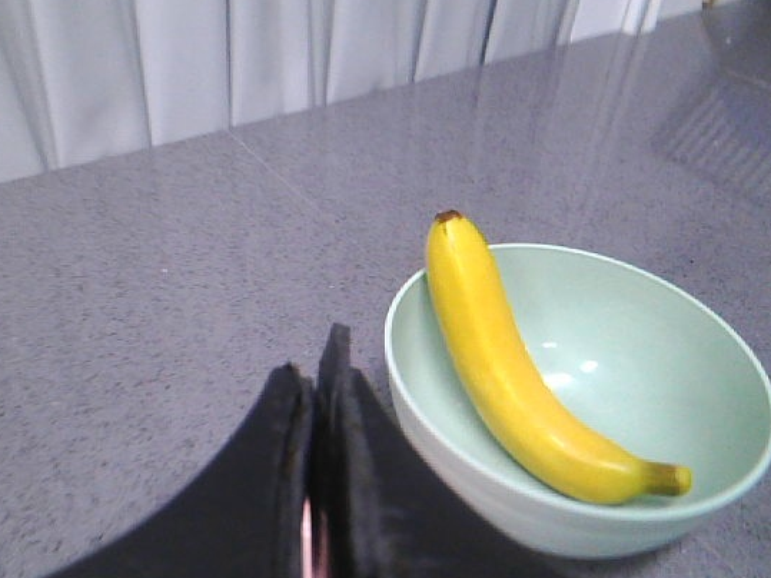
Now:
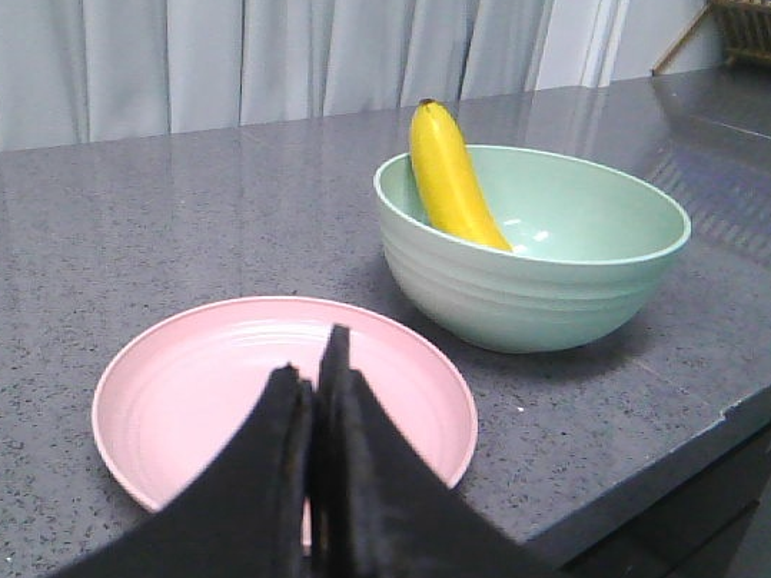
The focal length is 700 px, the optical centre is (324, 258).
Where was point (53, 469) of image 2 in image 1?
out of view
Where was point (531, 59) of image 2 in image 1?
[566, 7]
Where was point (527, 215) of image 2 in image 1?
[566, 321]
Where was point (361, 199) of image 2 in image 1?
[369, 251]
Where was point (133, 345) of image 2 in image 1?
out of view
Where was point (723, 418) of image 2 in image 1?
out of view
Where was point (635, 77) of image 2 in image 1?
[684, 13]
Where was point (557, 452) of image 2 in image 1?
out of view
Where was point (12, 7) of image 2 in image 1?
out of view
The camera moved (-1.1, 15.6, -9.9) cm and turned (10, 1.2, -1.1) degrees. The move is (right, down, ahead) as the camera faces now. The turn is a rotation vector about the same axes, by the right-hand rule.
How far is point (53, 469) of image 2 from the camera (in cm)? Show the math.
Same point in image 1: out of view, so can't triangulate
Estimated depth ≈ 34.2 cm
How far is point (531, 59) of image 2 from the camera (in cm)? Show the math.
Same point in image 1: (566, 7)
Lens distortion: small
Without the rotation = (566, 7) rotated by (-10, -1.2, 1.1) degrees = (543, 143)
Disparity in y = 143 − 59 = 84 px
Pixels from centre = 143 − 258 = -115 px
Depth = (focal length × move down − pixels from centre × move ahead) ÷ disparity = (700 × 15.6 − (-115) × (-9.9)) ÷ 84 = (10920 − 1138.5) ÷ 84 = 9781.5 ÷ 84 = 116.4 cm
